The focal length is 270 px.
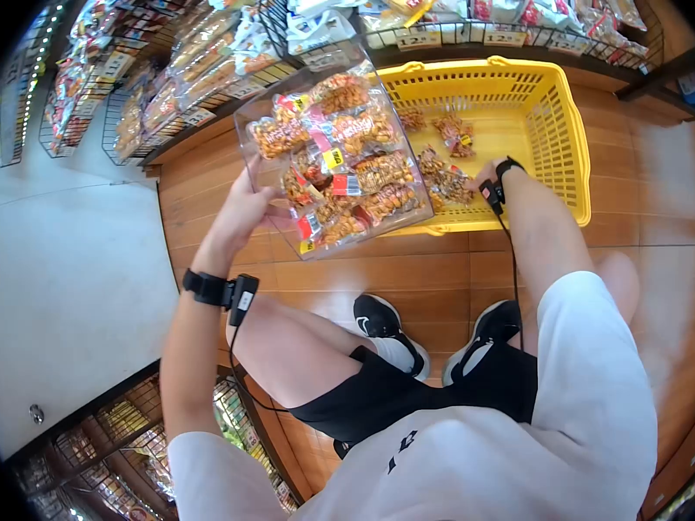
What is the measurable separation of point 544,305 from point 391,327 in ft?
1.70

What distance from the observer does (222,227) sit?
0.974 ft

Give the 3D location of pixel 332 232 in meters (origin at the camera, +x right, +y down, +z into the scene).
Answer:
(-0.022, -0.042, 0.394)

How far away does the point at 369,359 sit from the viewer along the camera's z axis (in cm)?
47.2

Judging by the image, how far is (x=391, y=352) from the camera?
0.62m

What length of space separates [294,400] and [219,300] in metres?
0.23

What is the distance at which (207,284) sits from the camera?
0.29m

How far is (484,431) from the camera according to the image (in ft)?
0.61

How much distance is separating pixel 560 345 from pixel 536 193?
0.639 ft

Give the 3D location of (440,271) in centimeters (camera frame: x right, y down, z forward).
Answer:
(25.2, 2.8, 69.3)

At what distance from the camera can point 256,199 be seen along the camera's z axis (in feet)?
1.07

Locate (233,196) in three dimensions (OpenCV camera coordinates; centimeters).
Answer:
(-15.0, -8.3, 32.1)

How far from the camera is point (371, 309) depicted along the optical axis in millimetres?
735

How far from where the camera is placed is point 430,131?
2.007ft

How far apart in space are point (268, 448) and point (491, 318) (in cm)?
119.0

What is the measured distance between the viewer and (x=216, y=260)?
298 mm

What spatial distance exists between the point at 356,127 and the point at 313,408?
1.528ft
